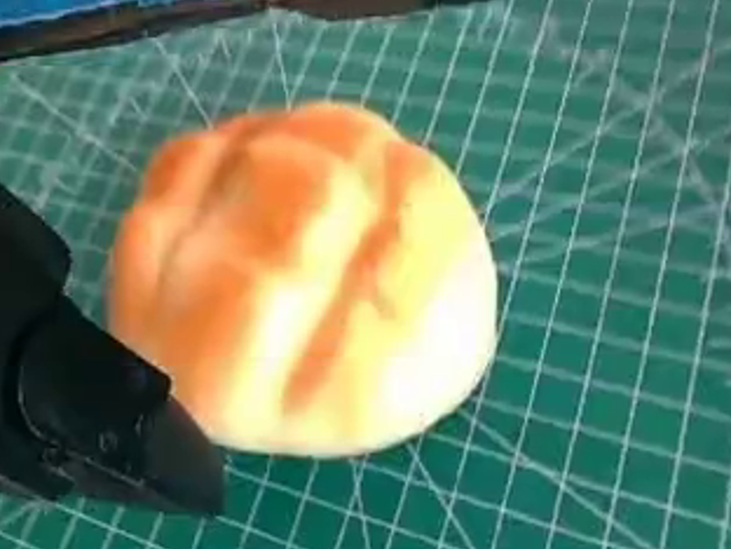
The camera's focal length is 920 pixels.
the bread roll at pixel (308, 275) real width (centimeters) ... 8
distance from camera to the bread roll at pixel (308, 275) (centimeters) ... 17
